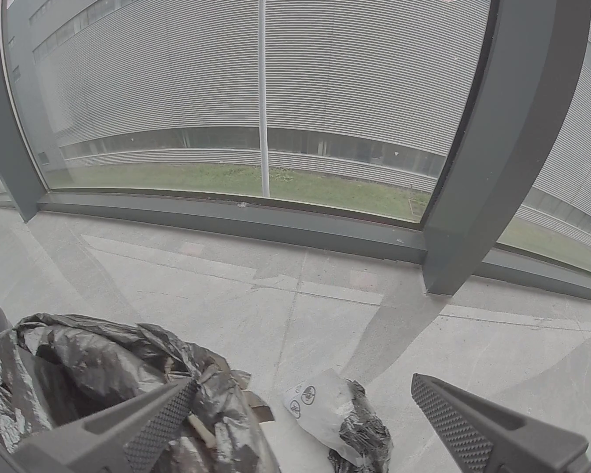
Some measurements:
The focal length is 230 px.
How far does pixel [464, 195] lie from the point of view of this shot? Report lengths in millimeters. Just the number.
297
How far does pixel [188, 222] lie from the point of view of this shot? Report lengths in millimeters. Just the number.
523
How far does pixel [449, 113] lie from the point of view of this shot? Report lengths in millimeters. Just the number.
336
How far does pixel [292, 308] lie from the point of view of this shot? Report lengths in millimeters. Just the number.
362
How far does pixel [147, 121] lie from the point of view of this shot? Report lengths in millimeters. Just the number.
464
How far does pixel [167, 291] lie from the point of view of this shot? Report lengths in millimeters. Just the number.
397
